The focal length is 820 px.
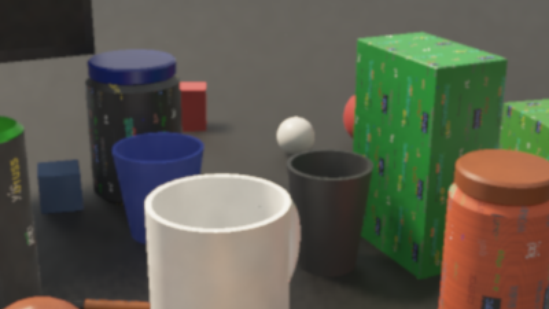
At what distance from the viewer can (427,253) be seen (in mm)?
615

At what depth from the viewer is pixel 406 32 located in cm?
150.0

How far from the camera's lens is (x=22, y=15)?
759 mm

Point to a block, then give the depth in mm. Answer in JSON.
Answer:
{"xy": [59, 186], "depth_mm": 726}

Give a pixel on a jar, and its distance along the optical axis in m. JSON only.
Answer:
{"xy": [498, 253], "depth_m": 0.487}

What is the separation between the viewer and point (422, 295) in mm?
598

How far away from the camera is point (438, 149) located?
1.927ft

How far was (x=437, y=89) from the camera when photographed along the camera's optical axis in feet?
1.870

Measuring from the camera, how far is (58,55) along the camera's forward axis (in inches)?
30.91

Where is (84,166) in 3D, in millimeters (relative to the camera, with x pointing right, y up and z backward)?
(-193, -13, -843)

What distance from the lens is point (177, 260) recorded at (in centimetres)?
45.7
